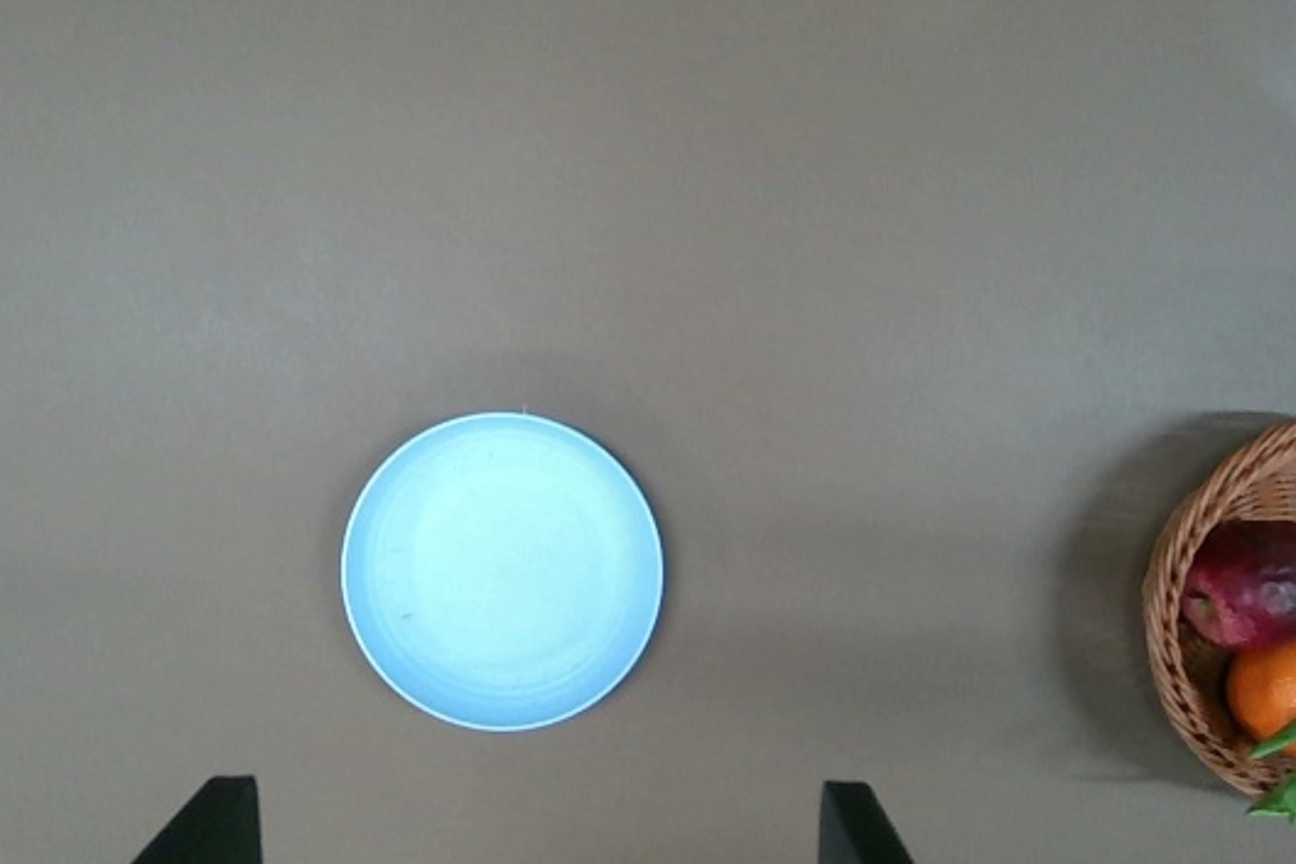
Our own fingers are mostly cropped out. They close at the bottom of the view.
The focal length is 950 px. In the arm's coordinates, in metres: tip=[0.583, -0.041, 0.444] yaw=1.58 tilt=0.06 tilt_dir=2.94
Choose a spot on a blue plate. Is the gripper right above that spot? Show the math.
Blue plate: pixel (501, 558)
Spot straight below the gripper: (576, 554)
Gap right in the image ≈ -0.047 m
Gap up in the image ≈ -0.002 m
Image right, in the arm's axes = (cos(yaw), sin(yaw)) = (cos(1.58), sin(1.58)) = (-0.009, 1.000)
Image up, in the arm's axes = (-sin(yaw), cos(yaw)) = (-1.000, -0.009)
Move = gap right · image right + gap up · image up = -0.047 · (-0.009, 1.000) + (-0.002) · (-1.000, -0.009) = (0.002, -0.047) m
New position = tip + move = (0.583, -0.041) + (0.002, -0.047) = (0.585, -0.088) m
Distance to move = √(0.002² + (-0.047)²) = 0.047 m
Lined up (within 0.02 m)? 0.047 ≥ 0.02, so no
